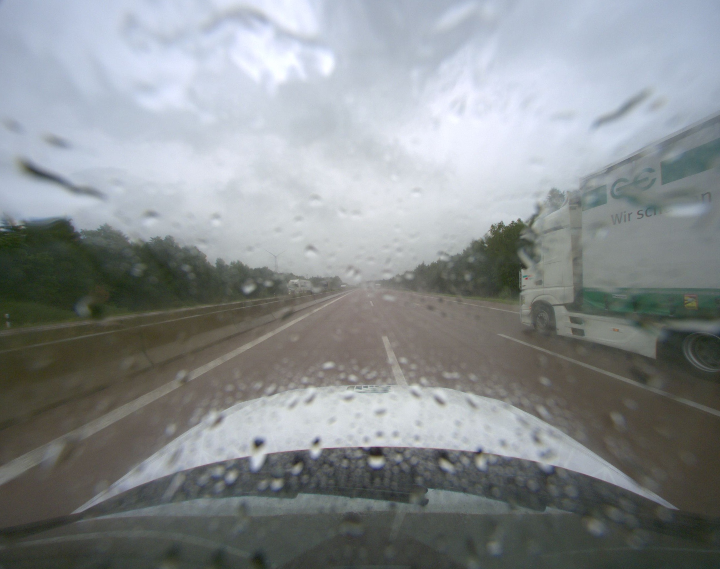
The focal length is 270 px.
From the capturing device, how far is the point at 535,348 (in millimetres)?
6200

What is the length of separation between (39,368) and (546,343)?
9308mm

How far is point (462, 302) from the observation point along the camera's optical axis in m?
21.9

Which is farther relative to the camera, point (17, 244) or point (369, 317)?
point (17, 244)

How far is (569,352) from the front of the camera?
590 centimetres

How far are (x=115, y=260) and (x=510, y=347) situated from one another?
3075 inches

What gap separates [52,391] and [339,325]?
7.40 metres

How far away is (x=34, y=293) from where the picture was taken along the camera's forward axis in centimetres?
3565

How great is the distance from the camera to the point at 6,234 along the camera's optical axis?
1468 inches

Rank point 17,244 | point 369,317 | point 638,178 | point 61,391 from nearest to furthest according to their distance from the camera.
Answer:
point 61,391
point 638,178
point 369,317
point 17,244

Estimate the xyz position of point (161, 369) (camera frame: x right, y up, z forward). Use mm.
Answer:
(-3886, -1633, 5153)

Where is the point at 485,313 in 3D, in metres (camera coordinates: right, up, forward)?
(5.95, -1.51, 13.32)

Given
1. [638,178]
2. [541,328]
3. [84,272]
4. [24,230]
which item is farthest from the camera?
[84,272]

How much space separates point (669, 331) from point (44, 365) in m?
9.52

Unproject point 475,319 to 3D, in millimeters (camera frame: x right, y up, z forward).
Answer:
(4787, -1548, 11639)

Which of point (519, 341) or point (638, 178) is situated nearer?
point (638, 178)

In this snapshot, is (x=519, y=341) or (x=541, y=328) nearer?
(x=519, y=341)

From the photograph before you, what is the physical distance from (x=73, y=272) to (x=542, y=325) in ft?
208

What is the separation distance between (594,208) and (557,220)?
1.25 metres

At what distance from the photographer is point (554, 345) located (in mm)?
6440

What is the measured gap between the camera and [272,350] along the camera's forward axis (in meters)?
6.37

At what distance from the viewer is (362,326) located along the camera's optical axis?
9.94m

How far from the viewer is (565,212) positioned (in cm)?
701
